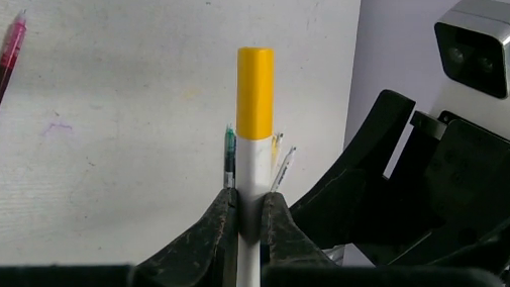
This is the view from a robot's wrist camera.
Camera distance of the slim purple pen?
30.1 cm.
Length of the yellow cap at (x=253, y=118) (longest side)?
3.0 cm.
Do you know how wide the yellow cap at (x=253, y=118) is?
1.2 cm.
